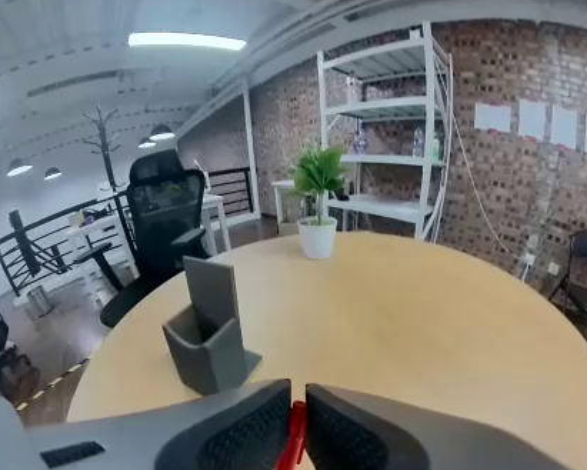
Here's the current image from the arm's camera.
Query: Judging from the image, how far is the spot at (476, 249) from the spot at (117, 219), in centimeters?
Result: 333.2 cm
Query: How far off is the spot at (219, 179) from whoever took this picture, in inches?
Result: 149.2 in
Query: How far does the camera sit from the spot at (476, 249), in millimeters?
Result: 1567 mm
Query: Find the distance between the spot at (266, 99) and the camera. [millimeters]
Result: 3212 mm
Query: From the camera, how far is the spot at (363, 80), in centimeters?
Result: 191.0 cm
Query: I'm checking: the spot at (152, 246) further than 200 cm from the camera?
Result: no
